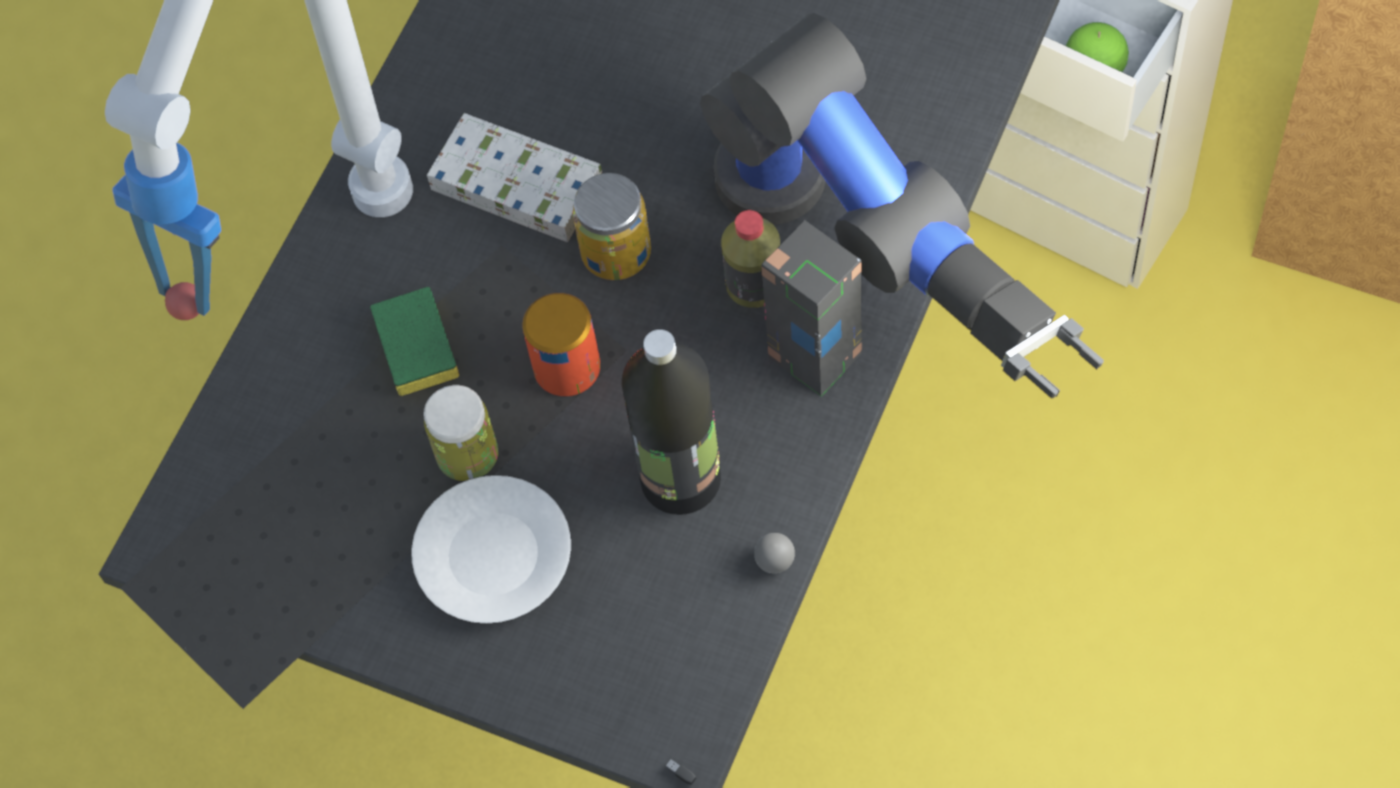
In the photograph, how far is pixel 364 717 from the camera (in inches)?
139.26

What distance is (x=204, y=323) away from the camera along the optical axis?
3.839 m

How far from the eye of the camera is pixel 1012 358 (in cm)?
257.1

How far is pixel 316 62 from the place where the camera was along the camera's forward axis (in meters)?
4.044

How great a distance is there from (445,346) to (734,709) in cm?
52.7

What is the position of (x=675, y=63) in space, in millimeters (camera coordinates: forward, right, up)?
(2992, -29, 390)

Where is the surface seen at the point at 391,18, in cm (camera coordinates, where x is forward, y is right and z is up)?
(407.4, -49.6, 60.4)

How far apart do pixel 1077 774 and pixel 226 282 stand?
1.478 metres

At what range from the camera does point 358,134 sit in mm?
2788

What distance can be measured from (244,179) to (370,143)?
119.7 centimetres

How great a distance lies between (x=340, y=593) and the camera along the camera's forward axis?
270.9 cm

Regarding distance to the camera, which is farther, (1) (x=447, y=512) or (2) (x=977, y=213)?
(2) (x=977, y=213)

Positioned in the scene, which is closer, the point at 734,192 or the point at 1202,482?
the point at 734,192

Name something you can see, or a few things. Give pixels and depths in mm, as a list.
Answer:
- plate [491,549]: 2718 mm
- box [511,176]: 2895 mm

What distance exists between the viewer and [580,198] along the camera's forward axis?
278.3 centimetres

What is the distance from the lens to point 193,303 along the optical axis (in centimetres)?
259.0

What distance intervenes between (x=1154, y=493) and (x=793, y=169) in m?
1.022

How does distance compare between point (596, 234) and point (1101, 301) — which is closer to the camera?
point (596, 234)
